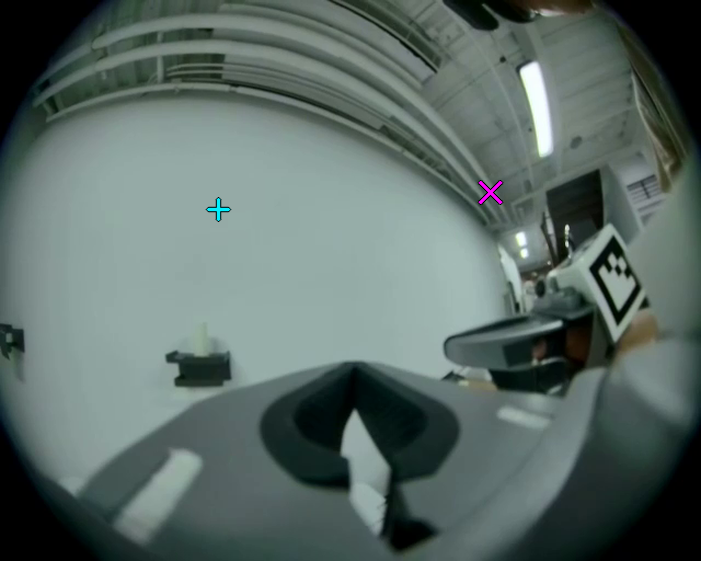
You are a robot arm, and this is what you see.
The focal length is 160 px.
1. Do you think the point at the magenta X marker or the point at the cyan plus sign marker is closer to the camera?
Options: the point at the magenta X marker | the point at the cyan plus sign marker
the point at the cyan plus sign marker
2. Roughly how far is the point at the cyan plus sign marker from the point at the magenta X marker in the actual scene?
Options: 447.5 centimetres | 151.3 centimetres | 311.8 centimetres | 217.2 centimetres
311.8 centimetres
